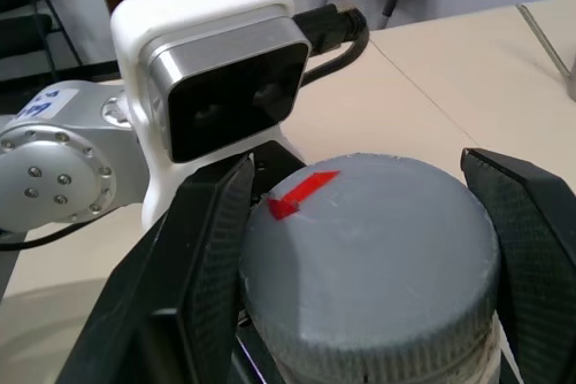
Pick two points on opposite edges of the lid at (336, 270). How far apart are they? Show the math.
True size ≈ 4.4 cm
Endpoints: (242, 270), (497, 270)
Apparent size = 497 - 242 = 255 px
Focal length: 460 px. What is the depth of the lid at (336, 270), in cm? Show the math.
Depth = focal length * true size / apparent size = 460 * 4.4 / 255 = 7.9 cm
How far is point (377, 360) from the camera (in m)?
0.067
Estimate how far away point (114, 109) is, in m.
0.205
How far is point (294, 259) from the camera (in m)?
0.079
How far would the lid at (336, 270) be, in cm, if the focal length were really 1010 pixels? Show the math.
Depth = focal length * true size / apparent size = 1010 * 4.4 / 255 = 17.4 cm
